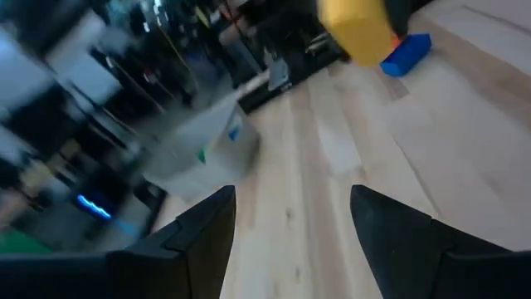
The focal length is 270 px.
### Must the jaws be moved left so they line up with the blue block seen at <413, 48>? Reply YES or NO.
NO

### What left-right and up-down translation of the end effector aligns it with the yellow block seen at <353, 19>, leaving depth alone (millimeters)? A rough figure will do.
26 to the right; 70 up

### vertical distance from gripper axis to the blue block seen at <413, 48> (end-effector frame) (millimeters)? A rough figure will do.
64 up

### How far away along the pointing direction is the yellow block seen at <353, 19> from the gripper fingertips (millimeters)? A rough figure will do.
31

